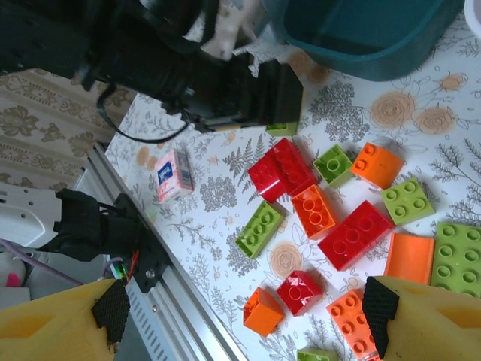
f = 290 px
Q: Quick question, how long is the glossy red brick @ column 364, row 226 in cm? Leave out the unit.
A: 6.4
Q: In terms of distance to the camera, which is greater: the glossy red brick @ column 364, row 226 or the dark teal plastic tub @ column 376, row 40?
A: dark teal plastic tub
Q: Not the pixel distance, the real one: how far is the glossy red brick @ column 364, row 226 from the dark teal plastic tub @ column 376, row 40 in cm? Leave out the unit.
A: 20.6
